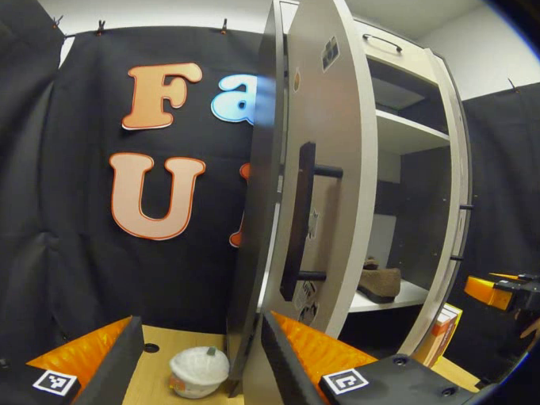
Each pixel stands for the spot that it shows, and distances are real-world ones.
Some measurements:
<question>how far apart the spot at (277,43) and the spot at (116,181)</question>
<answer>About 68.2 centimetres</answer>
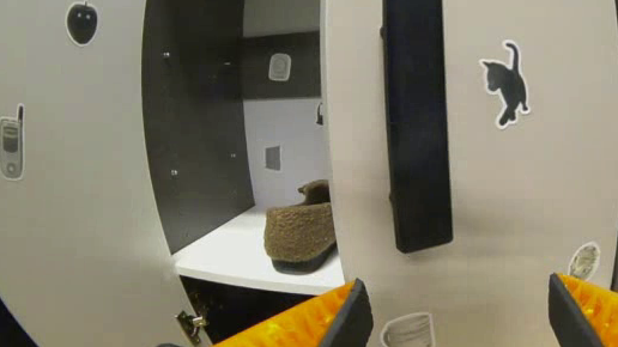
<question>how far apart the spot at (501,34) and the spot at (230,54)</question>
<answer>About 54.1 centimetres</answer>
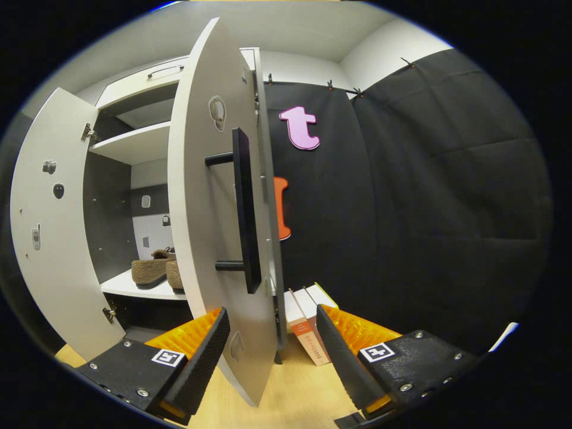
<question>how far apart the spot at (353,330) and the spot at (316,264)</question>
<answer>About 87.1 centimetres</answer>
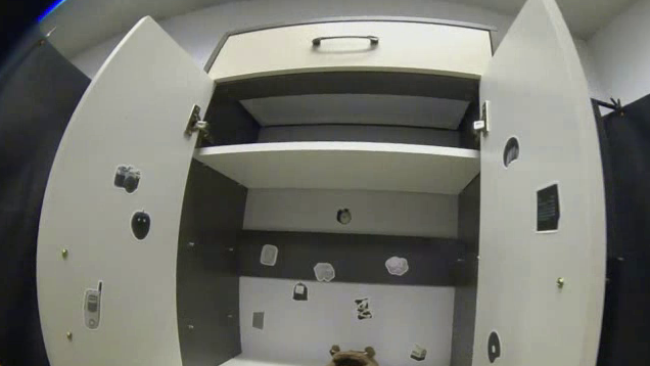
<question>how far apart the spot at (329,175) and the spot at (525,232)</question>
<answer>About 46.5 centimetres</answer>
